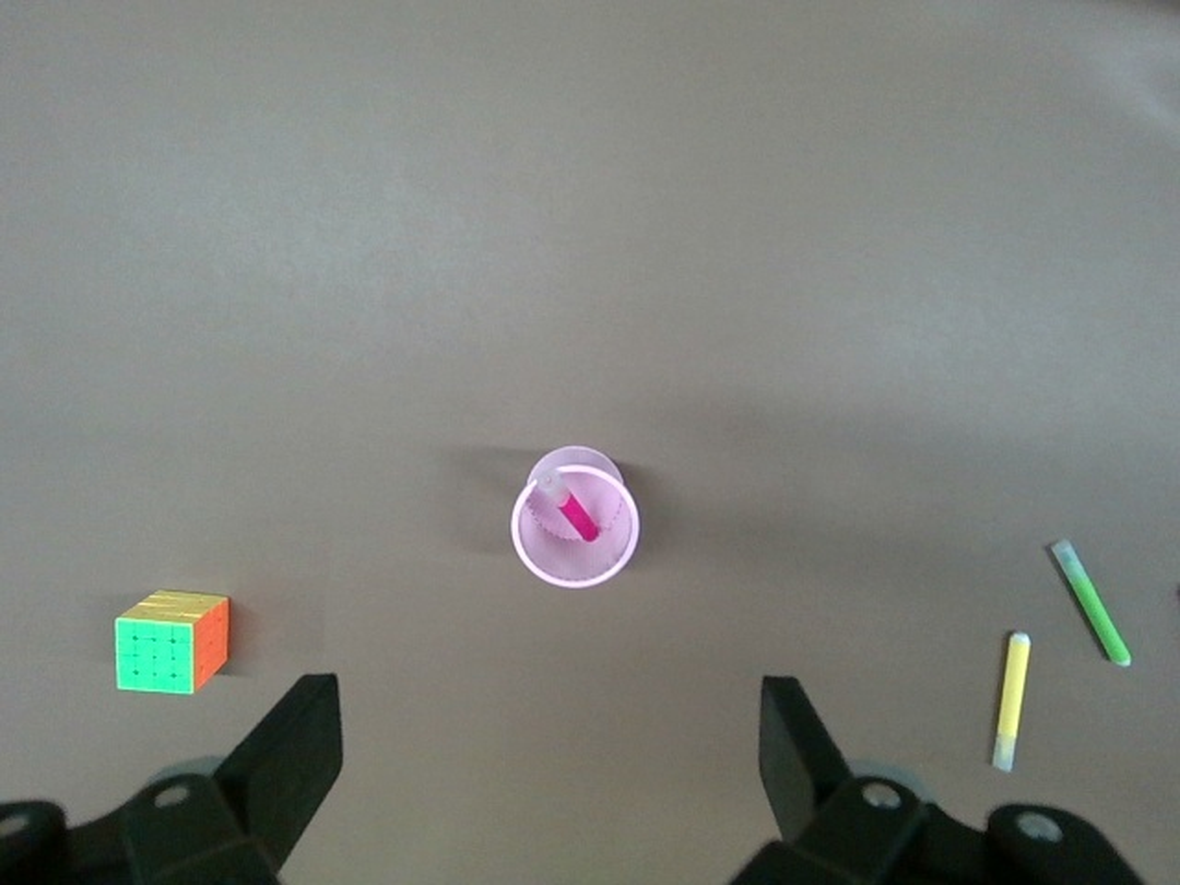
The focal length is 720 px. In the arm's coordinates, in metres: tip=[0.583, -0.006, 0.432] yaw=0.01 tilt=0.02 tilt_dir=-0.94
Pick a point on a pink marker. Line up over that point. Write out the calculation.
Pink marker: pixel (550, 483)
Where the gripper would land: (576, 469)
Error right in the image ~ -0.016 m
Error up in the image ~ 0.004 m
Image right, in the arm's axes = (cos(yaw), sin(yaw)) = (cos(0.01), sin(0.01)) = (1.000, 0.010)
Image up, in the arm's axes = (-sin(yaw), cos(yaw)) = (-0.010, 1.000)
Move = error right * image right + error up * image up = -0.016 * (1.000, 0.010) + 0.004 * (-0.010, 1.000) = (-0.016, 0.004) m
New position = tip + move = (0.583, -0.006) + (-0.016, 0.004) = (0.567, -0.002) m
Distance to move = sqrt((-0.016)**2 + 0.004**2) = 0.016 m
Already lined up (within 0.02 m)? 0.016 < 0.02, so yes
